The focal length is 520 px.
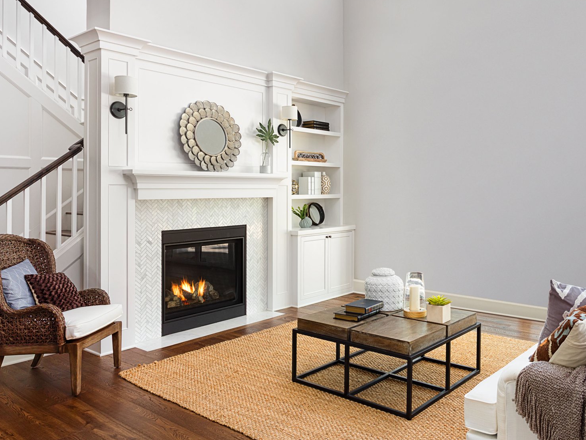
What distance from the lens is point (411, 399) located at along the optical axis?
2.80 m

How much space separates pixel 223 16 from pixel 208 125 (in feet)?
3.60

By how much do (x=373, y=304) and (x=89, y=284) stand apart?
7.10 ft

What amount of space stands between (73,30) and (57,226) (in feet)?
10.8

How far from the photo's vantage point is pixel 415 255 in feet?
18.1

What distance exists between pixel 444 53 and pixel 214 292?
10.8 feet

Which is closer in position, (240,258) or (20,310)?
(20,310)

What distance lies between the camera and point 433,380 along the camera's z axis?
329 centimetres

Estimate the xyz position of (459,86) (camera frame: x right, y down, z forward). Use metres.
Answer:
(1.69, -1.35, 5.05)

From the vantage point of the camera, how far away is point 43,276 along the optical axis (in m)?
3.56

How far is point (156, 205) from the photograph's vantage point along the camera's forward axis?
4377mm

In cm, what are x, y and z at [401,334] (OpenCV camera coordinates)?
(60, 63, 285)

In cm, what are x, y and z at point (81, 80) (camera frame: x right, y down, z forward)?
(-215, -145, 562)

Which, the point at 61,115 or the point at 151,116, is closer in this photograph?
the point at 151,116

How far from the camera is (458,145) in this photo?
5090 mm

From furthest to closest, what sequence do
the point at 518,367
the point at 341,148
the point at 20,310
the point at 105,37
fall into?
the point at 341,148
the point at 105,37
the point at 20,310
the point at 518,367

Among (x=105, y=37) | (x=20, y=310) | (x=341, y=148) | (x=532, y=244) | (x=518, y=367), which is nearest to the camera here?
(x=518, y=367)

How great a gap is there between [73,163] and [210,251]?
134 cm

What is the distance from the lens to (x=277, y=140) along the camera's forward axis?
201 inches

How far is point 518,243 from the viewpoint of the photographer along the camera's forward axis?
4.71 metres

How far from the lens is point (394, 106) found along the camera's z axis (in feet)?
18.4

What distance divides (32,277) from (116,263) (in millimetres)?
674

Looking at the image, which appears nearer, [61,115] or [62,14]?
[61,115]
